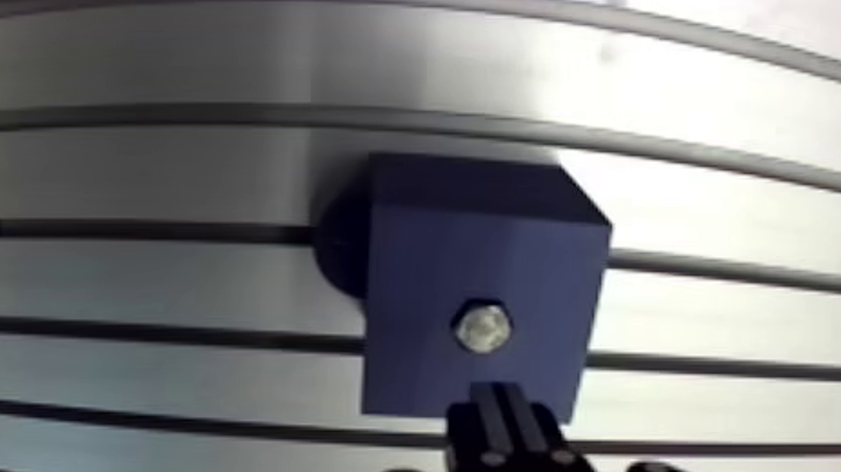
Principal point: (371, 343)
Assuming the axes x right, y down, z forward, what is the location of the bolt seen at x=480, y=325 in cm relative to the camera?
3.4, -0.5, 21.8
